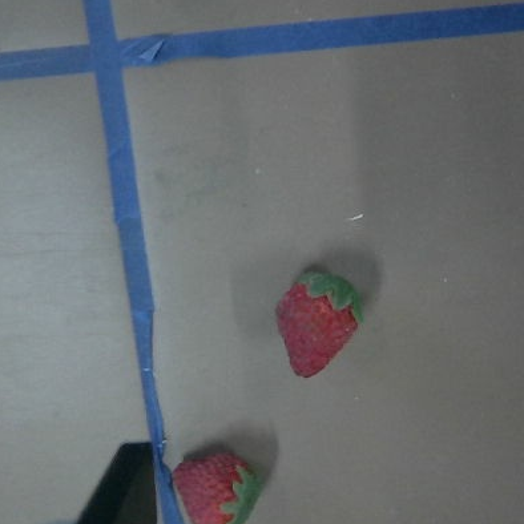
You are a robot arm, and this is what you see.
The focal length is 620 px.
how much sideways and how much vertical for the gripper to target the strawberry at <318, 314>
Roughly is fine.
3 mm to the left, then 20 mm up
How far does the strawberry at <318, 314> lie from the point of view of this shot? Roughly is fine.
Approx. 226 mm
